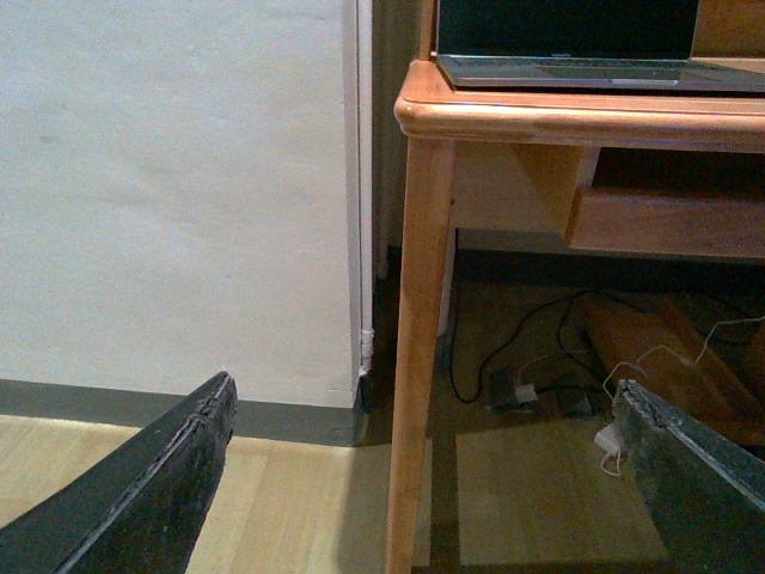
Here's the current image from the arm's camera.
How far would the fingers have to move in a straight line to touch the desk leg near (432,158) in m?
0.299 metres
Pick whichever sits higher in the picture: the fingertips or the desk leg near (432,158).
the desk leg near (432,158)
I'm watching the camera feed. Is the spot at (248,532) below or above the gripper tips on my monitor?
below
